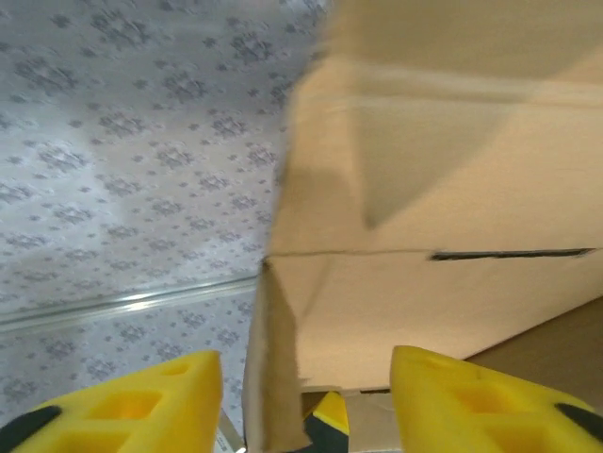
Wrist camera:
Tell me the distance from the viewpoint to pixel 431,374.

7.5 cm

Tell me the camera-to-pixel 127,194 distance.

52.9 cm

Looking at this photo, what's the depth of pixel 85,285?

70.2 cm

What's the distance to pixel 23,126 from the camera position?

38.5 cm

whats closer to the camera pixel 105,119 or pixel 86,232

pixel 105,119

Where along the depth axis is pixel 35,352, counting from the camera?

69.1 cm

